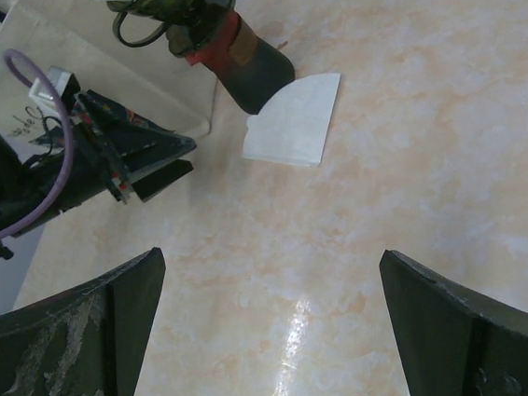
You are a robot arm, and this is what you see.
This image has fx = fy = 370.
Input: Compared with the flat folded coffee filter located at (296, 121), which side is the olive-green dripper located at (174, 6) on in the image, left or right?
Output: left
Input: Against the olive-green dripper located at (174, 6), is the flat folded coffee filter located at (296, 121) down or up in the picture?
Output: down
